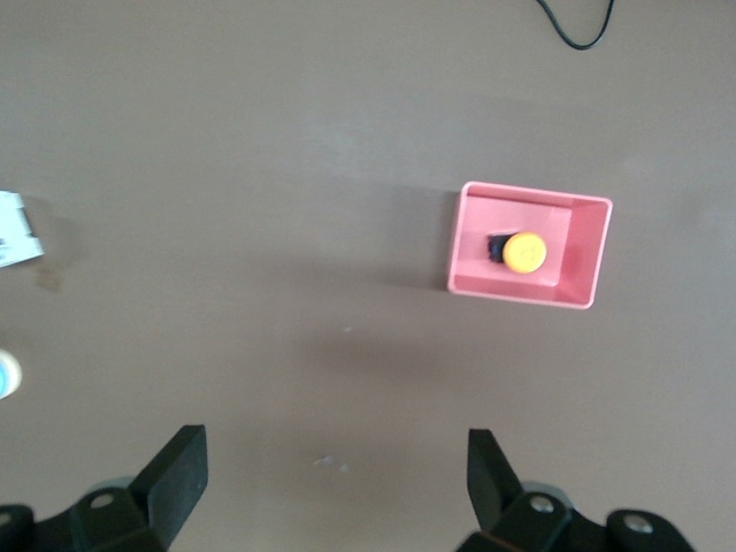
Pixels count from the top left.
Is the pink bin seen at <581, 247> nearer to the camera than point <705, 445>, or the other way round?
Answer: The pink bin seen at <581, 247>
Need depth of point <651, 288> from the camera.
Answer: 19.9 inches
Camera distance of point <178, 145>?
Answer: 19.3 inches
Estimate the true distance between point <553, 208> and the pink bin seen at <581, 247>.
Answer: 2.2 inches
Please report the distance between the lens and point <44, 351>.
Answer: 20.9 inches
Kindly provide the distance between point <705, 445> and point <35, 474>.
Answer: 32.8 inches
